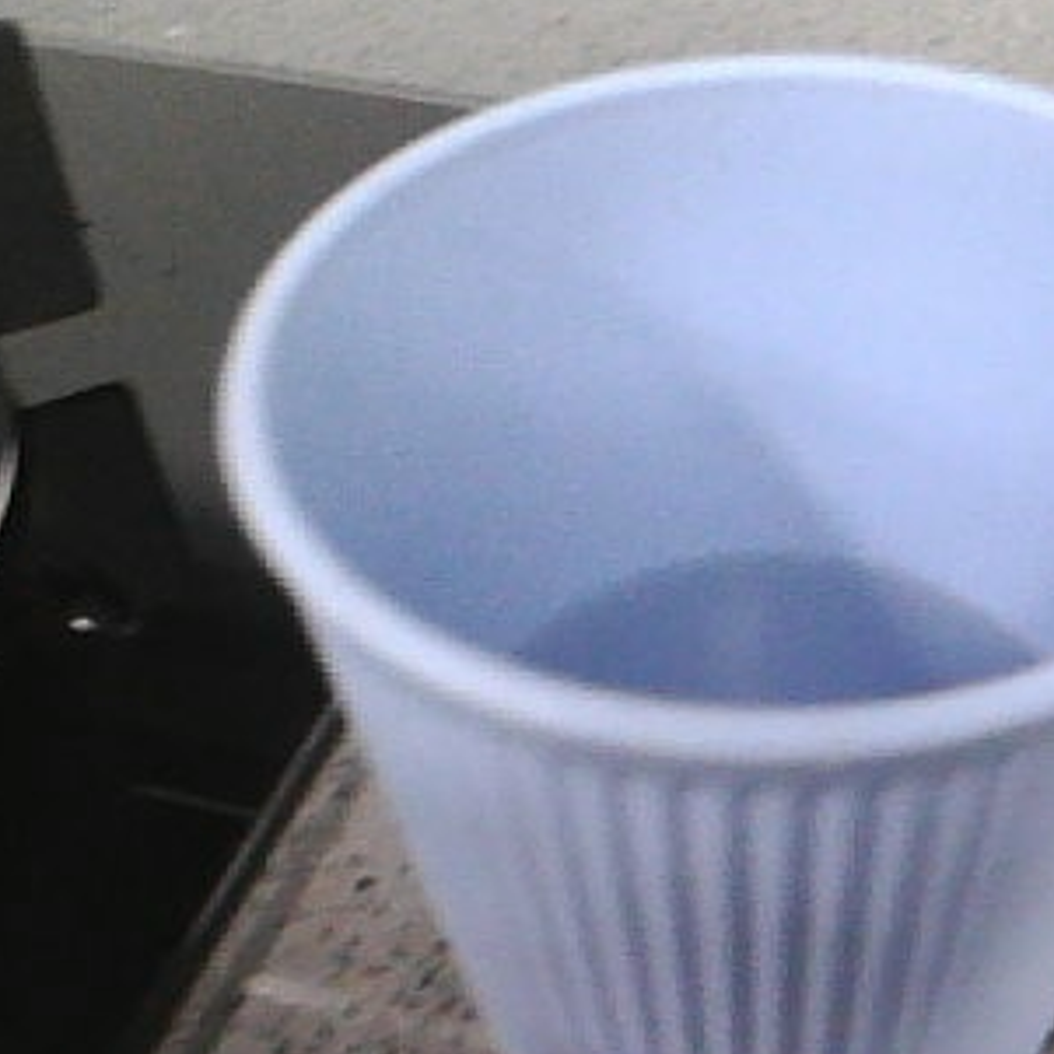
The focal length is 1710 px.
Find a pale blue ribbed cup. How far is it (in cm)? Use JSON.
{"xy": [779, 467], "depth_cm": 16.8}
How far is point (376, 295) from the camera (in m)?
0.145
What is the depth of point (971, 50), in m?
0.365
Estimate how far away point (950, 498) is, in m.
0.165
